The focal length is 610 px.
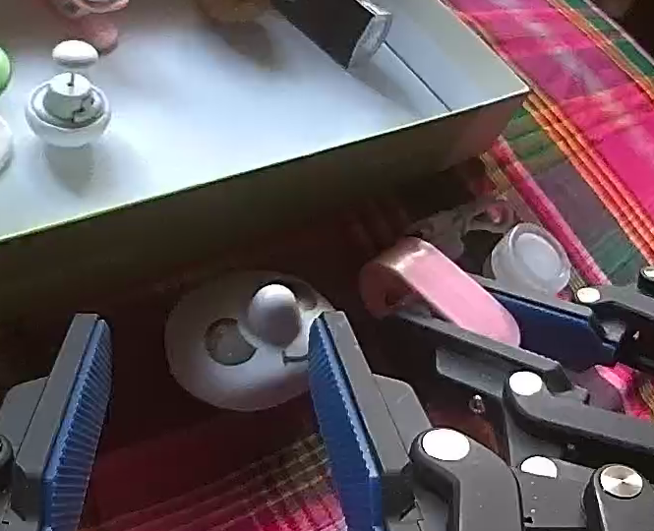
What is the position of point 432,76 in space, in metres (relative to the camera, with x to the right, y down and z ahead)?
(0.047, -0.079, 0.248)

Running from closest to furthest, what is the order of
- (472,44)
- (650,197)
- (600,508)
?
(600,508) → (472,44) → (650,197)

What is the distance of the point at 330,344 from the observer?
112 millimetres

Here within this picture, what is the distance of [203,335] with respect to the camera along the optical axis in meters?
0.14

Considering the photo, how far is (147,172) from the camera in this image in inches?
6.85

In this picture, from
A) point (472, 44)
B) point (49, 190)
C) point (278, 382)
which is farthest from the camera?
point (472, 44)

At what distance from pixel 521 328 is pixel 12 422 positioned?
0.13 m

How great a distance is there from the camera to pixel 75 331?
0.349 feet

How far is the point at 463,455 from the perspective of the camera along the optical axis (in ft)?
0.28

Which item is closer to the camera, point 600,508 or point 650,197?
point 600,508

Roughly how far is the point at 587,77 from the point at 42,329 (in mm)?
328

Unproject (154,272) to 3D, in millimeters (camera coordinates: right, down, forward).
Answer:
(-45, 2, 154)

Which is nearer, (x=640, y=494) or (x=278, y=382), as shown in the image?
(x=640, y=494)

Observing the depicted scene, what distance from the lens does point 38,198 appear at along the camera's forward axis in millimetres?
154

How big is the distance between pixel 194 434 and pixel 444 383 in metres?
0.06

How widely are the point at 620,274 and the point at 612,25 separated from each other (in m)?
0.28

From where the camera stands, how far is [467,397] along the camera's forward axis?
0.475 feet

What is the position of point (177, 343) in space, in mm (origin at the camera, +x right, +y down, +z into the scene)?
(-34, 18, 136)

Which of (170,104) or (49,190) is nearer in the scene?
(49,190)

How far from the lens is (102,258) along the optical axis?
13.2 centimetres

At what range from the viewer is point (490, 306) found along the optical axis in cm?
16.4

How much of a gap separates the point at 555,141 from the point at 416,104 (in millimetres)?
80

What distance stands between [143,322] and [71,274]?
0.03 metres
